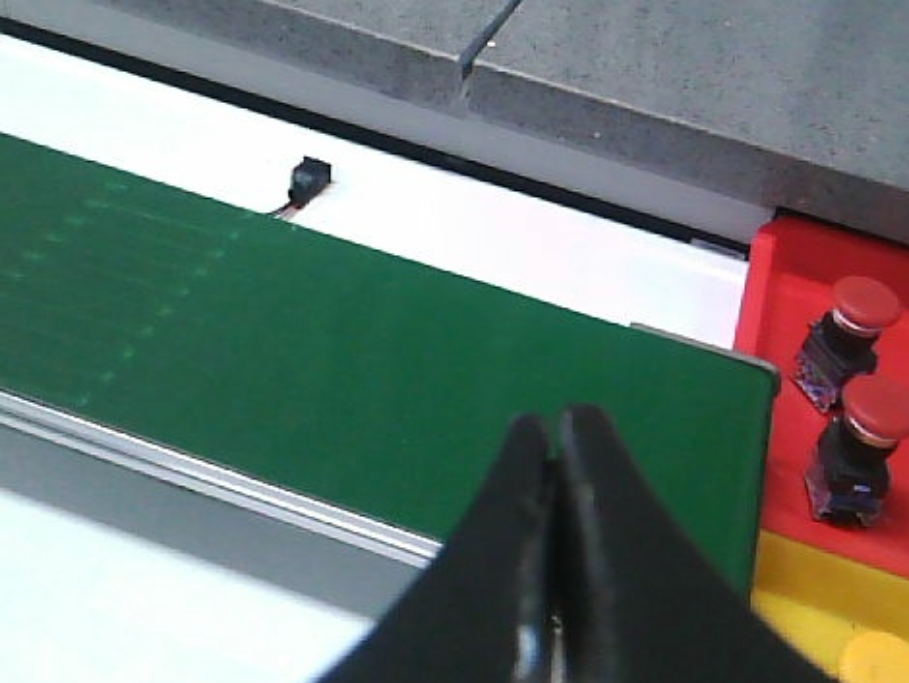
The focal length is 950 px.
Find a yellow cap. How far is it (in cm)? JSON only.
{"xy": [880, 668], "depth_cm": 35.5}
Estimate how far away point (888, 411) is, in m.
0.448
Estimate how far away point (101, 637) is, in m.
0.392
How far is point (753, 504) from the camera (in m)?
0.410
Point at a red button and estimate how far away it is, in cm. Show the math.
Position in the image: (863, 300)
Edge pixels: (841, 279), (887, 326)
Apparent size = sqrt((887 - 841)^2 + (326 - 279)^2) = 66 px
Physical size ≈ 3.5 cm
Distance = focal length * physical size / apparent size = 950 * 3.5 / 66 = 50.4 cm
